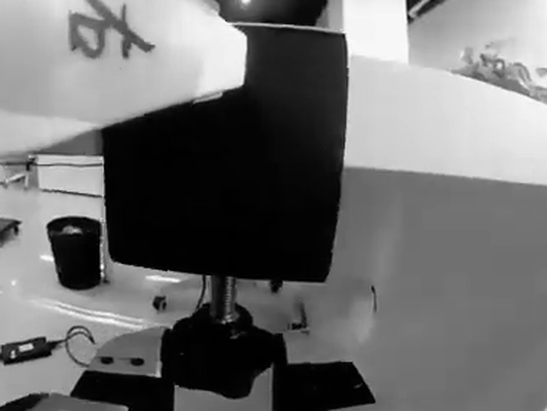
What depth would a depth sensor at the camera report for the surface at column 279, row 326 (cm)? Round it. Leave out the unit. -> 115
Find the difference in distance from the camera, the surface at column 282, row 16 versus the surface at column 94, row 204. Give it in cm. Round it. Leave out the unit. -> 182
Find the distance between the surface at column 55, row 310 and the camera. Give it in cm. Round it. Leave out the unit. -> 96
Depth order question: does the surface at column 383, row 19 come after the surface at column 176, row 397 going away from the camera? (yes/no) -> yes
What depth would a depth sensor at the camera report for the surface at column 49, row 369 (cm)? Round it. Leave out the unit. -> 66
